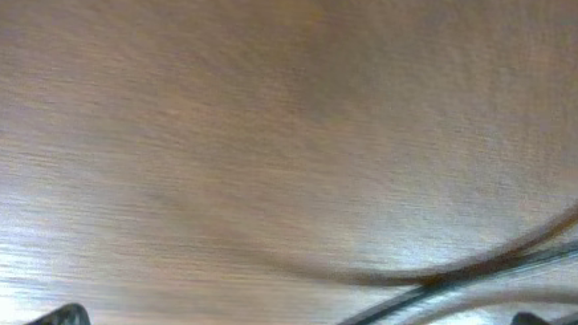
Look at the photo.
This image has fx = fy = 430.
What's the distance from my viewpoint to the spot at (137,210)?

approx. 15.1cm

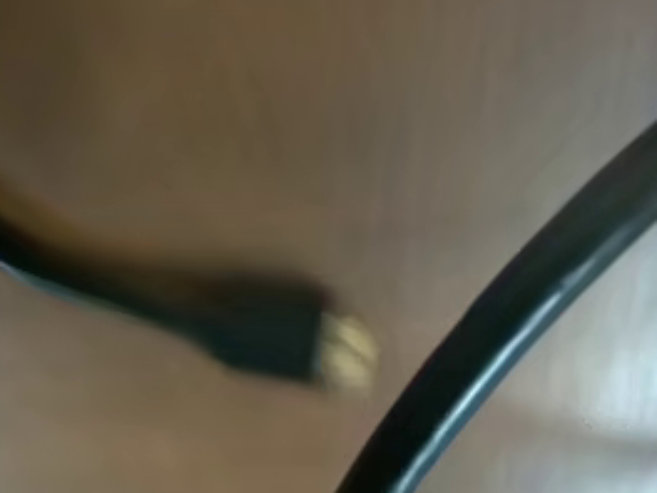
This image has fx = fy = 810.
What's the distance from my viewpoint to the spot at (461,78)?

approx. 13.6cm

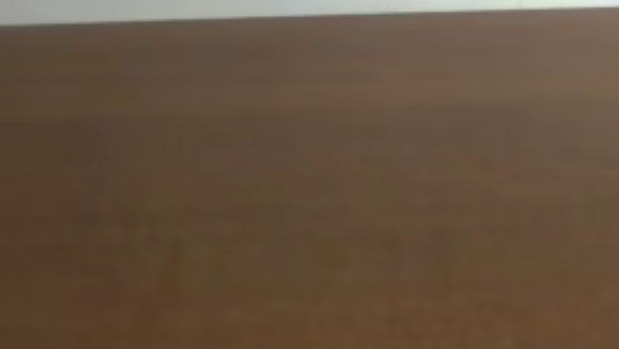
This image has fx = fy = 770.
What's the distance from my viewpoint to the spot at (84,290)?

approx. 36.9cm

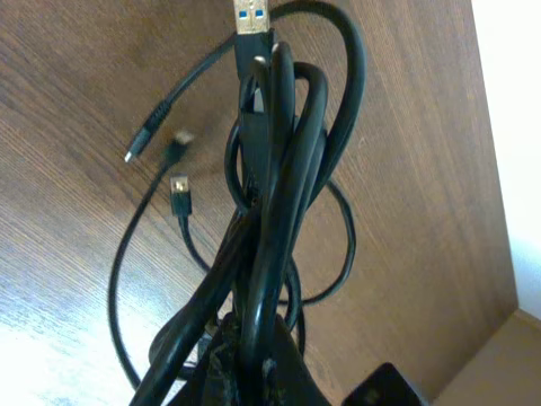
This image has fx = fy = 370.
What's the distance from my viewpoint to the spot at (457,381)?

approx. 84.8cm

